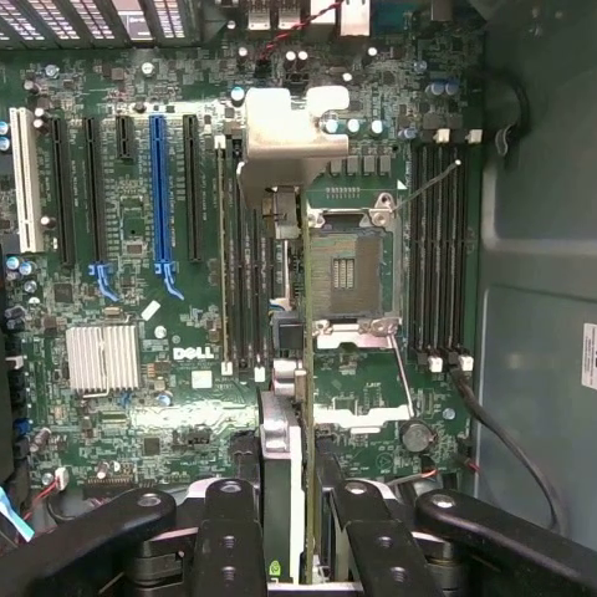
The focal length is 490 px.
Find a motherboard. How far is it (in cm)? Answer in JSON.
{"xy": [169, 301], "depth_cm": 31.8}
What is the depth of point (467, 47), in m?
0.31
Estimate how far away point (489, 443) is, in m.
0.32
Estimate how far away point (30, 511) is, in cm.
32.4
